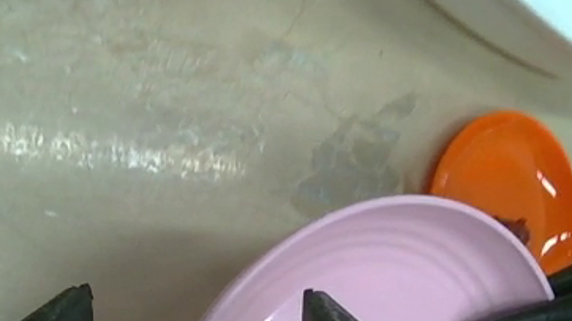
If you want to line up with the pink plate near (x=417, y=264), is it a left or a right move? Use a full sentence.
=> Compared with the jaws, the pink plate near (x=417, y=264) is off to the right.
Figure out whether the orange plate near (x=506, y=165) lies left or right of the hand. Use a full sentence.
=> To bring the tool in line with the orange plate near (x=506, y=165), nudge it right.
